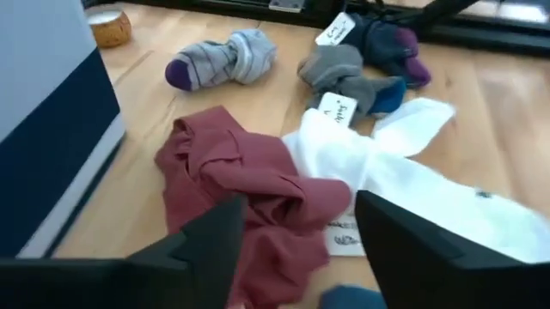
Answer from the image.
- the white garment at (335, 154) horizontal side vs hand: right
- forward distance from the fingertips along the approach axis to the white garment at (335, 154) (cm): 12.7
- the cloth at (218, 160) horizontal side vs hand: left
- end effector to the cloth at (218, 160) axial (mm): 95
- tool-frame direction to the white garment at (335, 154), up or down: down
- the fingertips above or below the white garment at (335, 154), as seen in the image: below
